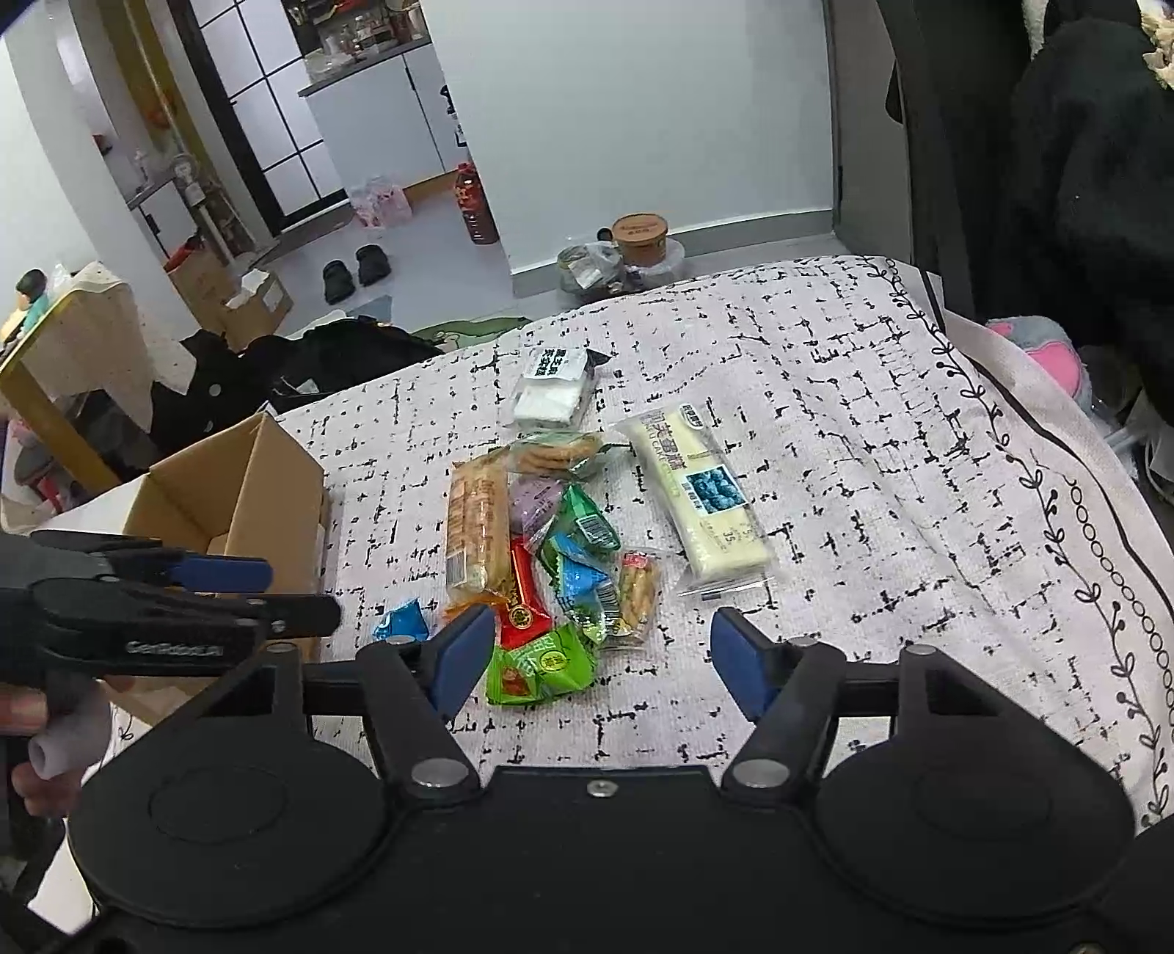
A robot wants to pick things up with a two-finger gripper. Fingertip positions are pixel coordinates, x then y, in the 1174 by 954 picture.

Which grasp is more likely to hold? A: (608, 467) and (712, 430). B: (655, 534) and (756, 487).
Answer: B

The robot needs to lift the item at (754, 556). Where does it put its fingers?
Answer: [[641, 514], [749, 466]]

